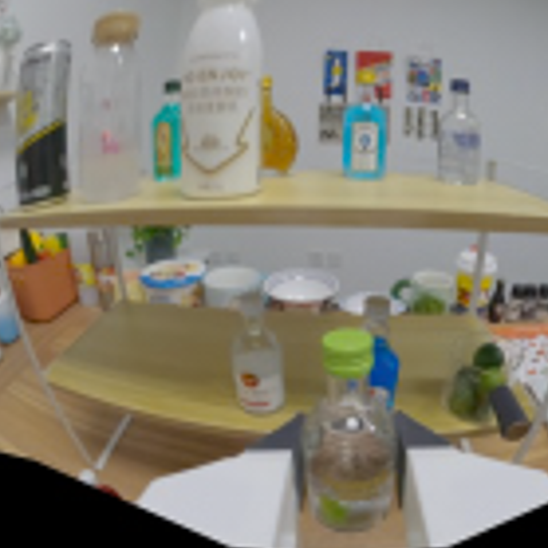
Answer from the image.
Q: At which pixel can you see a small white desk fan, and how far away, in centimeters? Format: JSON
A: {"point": null, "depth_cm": null}
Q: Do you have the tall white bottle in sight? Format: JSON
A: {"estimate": true}
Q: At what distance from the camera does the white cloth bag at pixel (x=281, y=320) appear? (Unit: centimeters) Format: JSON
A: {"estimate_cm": null}
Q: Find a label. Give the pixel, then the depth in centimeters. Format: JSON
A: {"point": [258, 388], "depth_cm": 25}
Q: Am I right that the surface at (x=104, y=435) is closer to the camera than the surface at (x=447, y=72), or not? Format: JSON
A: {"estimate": true}
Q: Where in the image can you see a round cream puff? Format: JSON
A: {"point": null}
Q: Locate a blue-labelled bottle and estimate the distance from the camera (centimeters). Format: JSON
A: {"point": [364, 139], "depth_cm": 26}
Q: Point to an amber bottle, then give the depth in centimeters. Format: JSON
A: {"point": [277, 132], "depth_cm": 29}
